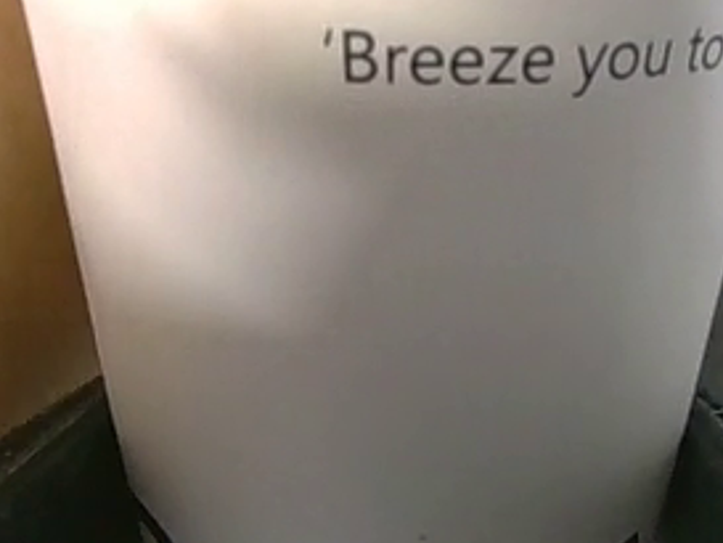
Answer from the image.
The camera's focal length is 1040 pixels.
Euclidean distance point 684,348 to point 33,197 (mm):
80
point 430,316 distance from lens (mm):
85
point 692,237 depth estimate (mm):
92
further back: point 374,46 or point 684,348:
point 684,348
point 385,472 vs point 33,197 closest:
point 385,472
point 610,525 camera range (mm):
107
